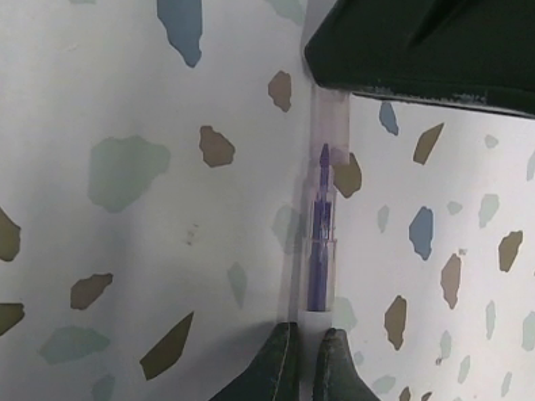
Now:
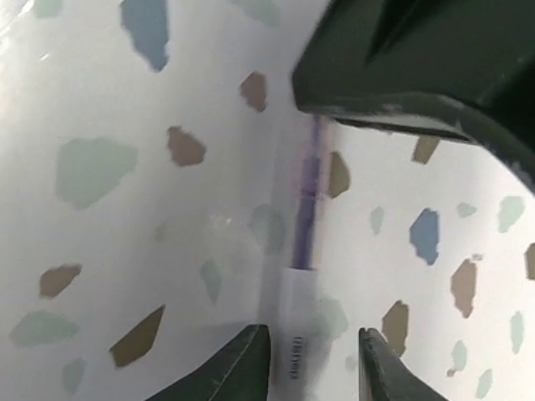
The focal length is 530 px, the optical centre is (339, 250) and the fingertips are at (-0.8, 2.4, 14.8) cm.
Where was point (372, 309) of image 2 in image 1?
[376, 305]
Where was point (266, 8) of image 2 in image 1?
[292, 5]
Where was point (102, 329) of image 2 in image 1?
[132, 341]
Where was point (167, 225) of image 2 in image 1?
[197, 228]
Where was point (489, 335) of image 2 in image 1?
[469, 324]
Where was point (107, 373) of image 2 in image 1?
[137, 386]
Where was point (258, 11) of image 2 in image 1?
[285, 8]
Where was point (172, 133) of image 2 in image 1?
[204, 132]
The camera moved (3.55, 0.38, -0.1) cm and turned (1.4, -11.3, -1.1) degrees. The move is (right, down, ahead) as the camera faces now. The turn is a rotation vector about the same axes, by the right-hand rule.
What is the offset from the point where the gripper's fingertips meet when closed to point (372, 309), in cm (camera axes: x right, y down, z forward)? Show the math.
Match in image 1: (376, 305)
Lens distortion: small
Without the rotation = (376, 305) rotated by (-1.4, 11.3, 1.1) degrees = (483, 322)
Disparity in x = 483 - 372 = 111 px
Pixels from centre = 483 - 339 = 144 px
Depth = (focal length * move right - pixels from centre * move ahead) / disparity = (530 * 3.55 - 144 * (-0.1)) / 111 = (1881.5 - (-14.4)) / 111 = 1895.9 / 111 = 17.1 cm
Right of the camera = (x - centre x) * depth / focal length = (372 - 339) * 17.1 / 530 = 1.1 cm
Down from the camera = (y - centre y) * depth / focal length = (309 - 250) * 17.1 / 530 = 1.9 cm
From the fingertips = (right, down, depth) - fingertips = (1.1, 1.9, 17.1) - (-0.8, 2.4, 14.8) = (1.9, -0.5, 2.3) cm
Between the fingers? no
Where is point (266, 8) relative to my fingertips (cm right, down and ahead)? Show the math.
Match in image 1: (292, 5)
Lens distortion: small
Without the rotation = (292, 5) rotated by (-1.4, 11.3, 1.1) degrees = (401, 20)
Disparity in x = 401 - 266 = 135 px
Pixels from centre = 401 - 339 = 62 px
Depth = (focal length * move right - pixels from centre * move ahead) / disparity = (530 * 3.55 - 62 * (-0.1)) / 135 = (1881.5 - (-6.2)) / 135 = 1887.7 / 135 = 14.0 cm
Right of the camera = (x - centre x) * depth / focal length = (266 - 339) * 14.0 / 530 = -1.9 cm
Down from the camera = (y - centre y) * depth / focal length = (8 - 250) * 14.0 / 530 = -6.4 cm
From the fingertips = (right, down, depth) - fingertips = (-1.9, -6.4, 14.0) - (-0.8, 2.4, 14.8) = (-1.1, -8.8, -0.8) cm
Between the fingers? no
